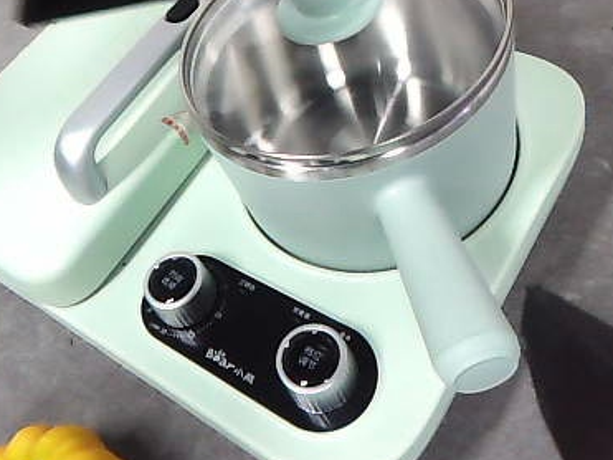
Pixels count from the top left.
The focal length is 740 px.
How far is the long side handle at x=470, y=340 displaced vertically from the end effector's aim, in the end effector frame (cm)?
down by 9
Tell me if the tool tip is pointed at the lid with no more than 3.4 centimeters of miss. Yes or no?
no
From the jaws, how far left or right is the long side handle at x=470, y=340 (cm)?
right by 8
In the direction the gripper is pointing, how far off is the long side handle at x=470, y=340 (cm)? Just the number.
12
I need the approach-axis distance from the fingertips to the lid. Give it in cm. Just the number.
22
